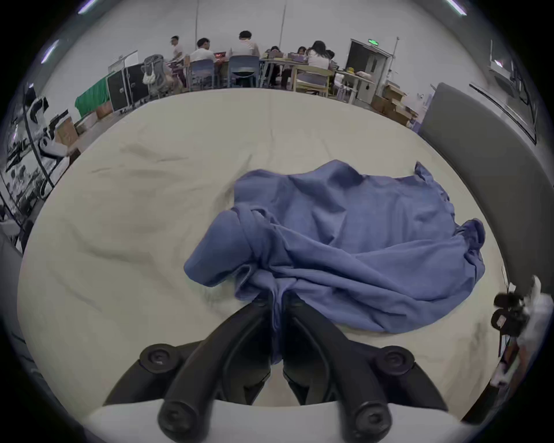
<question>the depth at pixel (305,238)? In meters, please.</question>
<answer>0.163 meters</answer>
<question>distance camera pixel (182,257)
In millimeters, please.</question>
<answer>170 millimeters</answer>
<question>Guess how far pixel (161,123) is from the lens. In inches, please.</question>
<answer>15.7 inches</answer>
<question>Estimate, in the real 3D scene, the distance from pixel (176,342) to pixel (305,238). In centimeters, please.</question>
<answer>17.4 centimeters</answer>
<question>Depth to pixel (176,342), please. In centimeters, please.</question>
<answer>11.6 centimeters</answer>
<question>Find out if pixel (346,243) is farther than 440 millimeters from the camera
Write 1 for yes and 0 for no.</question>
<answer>0</answer>
